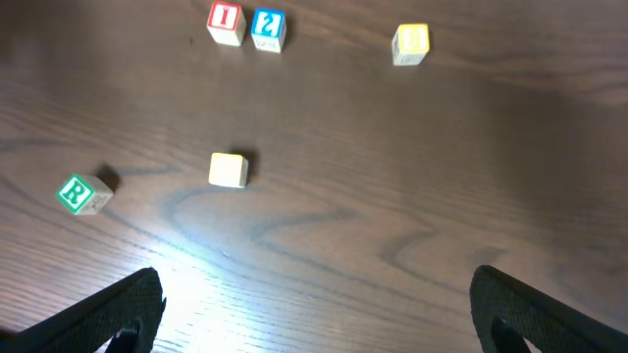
- In this picture, how far from the camera is the block at (83, 194)? Roughly is fine.
- The block at (83, 194) lies at roughly 31 centimeters from the camera.
- The block at (83, 194) sideways from the fingers: how far? Roughly is fine.
- I need to move sideways to line up with the block at (83, 194), and the move is 22 centimeters left.
